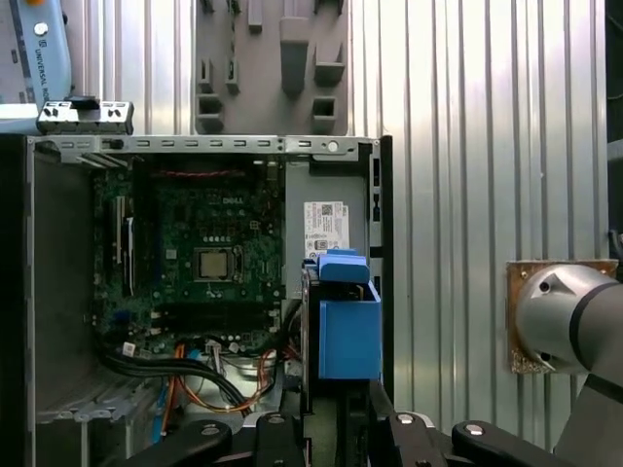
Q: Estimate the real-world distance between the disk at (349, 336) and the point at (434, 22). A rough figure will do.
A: Around 56 centimeters
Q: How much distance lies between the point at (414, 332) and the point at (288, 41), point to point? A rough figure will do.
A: Around 40 centimeters
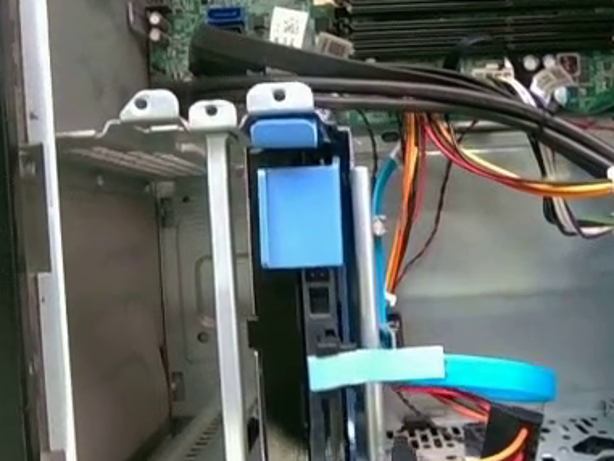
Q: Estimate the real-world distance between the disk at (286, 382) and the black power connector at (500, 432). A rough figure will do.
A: Around 7 centimeters
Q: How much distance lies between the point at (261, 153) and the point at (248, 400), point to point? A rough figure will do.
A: Around 7 centimeters
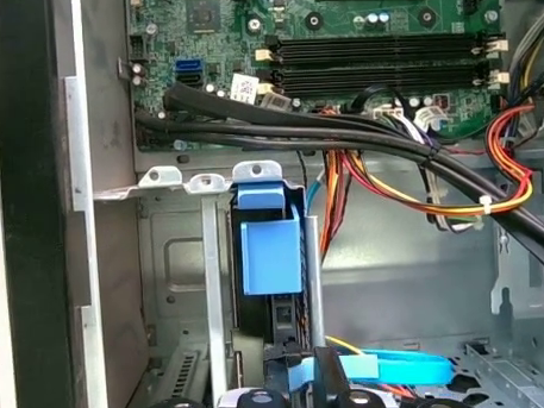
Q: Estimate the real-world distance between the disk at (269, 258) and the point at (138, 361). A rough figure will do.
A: Around 16 centimeters
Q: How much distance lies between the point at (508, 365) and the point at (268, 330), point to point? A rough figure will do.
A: Around 22 centimeters
